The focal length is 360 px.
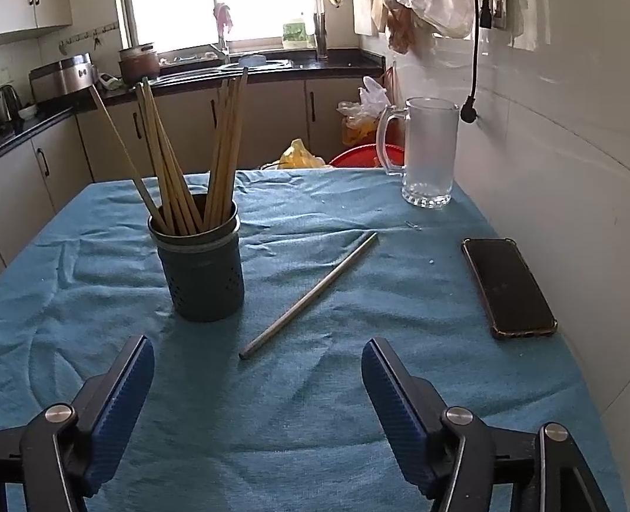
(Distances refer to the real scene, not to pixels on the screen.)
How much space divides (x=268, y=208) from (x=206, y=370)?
0.289 metres

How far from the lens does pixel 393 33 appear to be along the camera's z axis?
37.43 inches

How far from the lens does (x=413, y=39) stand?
3.100ft

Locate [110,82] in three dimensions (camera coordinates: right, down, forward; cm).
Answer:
(-111.0, -98.2, 161.3)

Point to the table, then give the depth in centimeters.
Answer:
(381, 485), 20.9 centimeters

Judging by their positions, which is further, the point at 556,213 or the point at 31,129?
the point at 31,129

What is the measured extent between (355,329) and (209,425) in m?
0.157

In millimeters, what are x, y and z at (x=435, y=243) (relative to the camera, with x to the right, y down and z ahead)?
(156, -16, 450)

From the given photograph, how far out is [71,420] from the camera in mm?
63

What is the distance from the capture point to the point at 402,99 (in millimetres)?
1191

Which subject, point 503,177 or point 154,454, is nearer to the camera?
point 154,454

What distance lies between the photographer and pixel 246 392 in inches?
10.82

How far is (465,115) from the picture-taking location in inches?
26.69

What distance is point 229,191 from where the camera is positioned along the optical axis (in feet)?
1.061

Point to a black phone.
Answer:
(508, 287)

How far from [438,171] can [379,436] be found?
0.386m

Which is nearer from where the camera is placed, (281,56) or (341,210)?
(341,210)

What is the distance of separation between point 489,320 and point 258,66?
60.37 inches

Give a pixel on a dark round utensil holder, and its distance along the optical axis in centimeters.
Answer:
(202,272), 30.2 centimeters

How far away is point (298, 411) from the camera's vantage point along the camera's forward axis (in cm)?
26.2

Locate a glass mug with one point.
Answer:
(428, 155)
